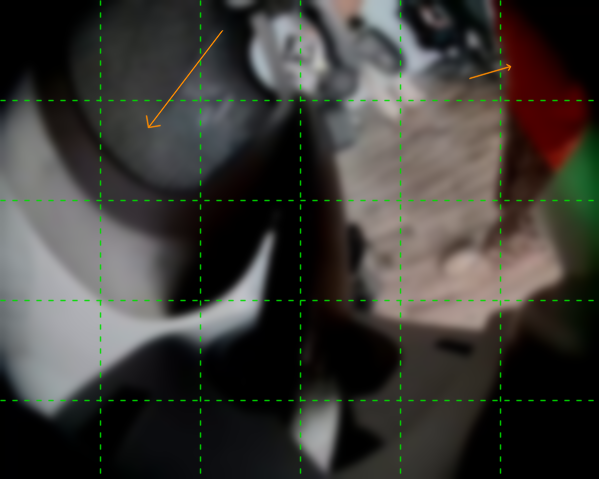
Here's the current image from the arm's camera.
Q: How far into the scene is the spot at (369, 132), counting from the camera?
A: 130.5 cm
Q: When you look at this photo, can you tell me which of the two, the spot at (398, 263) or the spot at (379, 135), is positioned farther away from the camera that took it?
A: The spot at (379, 135)
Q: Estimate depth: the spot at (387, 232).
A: 88.5 cm
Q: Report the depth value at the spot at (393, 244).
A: 83.4 cm
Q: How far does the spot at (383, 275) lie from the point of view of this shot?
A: 82.1 cm
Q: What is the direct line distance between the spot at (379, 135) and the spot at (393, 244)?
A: 121.9 cm
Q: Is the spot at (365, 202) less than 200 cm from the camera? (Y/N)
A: Y
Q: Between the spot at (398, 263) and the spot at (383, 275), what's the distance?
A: 12.3 cm
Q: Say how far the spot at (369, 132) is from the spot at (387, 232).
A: 126.9 cm
